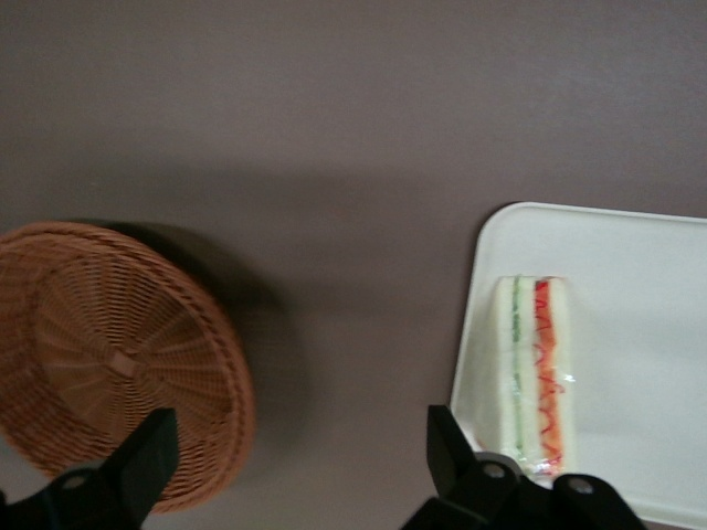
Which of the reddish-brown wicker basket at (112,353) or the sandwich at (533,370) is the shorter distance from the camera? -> The sandwich.
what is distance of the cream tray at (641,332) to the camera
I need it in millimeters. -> 333 millimeters.
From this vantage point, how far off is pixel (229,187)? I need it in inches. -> 14 inches.
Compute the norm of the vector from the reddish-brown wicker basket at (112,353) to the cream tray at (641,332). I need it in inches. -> 19 inches.
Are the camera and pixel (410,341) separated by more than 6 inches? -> Yep.
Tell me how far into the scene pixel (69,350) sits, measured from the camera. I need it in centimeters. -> 43 centimeters.
